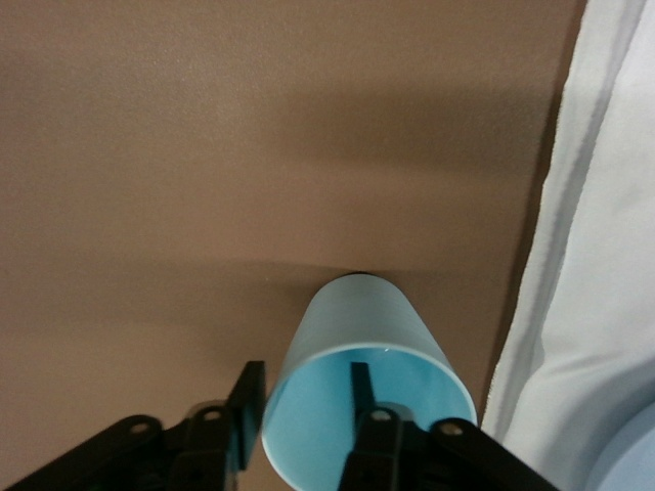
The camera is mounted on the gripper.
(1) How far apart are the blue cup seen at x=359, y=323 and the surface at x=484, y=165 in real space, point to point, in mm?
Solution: 103 mm
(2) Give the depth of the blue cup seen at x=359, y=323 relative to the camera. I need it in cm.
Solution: 14.4 cm
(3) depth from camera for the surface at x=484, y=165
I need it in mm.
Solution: 190 mm
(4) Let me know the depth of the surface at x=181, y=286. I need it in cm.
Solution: 21.3 cm
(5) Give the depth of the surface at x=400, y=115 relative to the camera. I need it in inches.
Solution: 7.2 in
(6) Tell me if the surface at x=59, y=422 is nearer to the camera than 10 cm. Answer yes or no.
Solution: no
